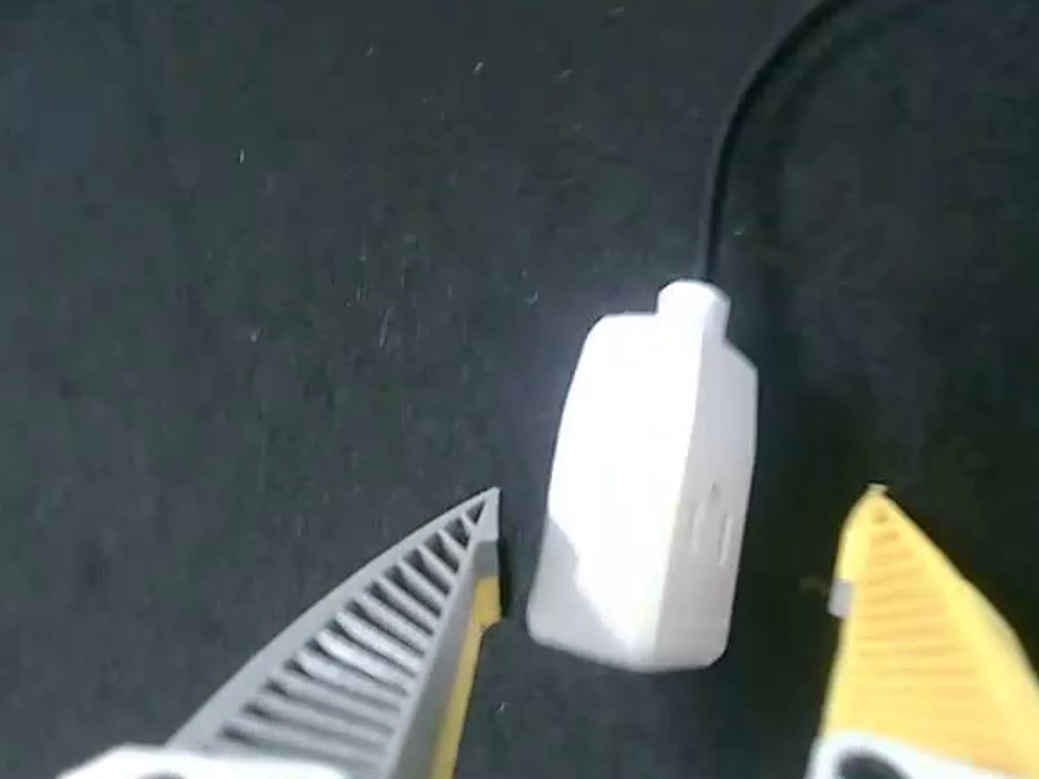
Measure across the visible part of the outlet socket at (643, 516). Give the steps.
Physical span ~ 5.7 cm
Edges: (621, 667), (678, 281)
Span in the image = sqrt((678 - 621)**2 + (667 - 281)**2) = 390 px
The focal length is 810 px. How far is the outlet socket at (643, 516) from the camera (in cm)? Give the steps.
Distance from the camera = focal length * physical span / span in the image = 810 * 5.7 / 390 = 11.8 cm
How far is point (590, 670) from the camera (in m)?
0.142
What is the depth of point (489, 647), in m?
0.151
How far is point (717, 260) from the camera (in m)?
0.150
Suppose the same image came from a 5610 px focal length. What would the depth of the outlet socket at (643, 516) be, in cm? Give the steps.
Distance from the camera = focal length * physical span / span in the image = 5610 * 5.7 / 390 = 82.0 cm
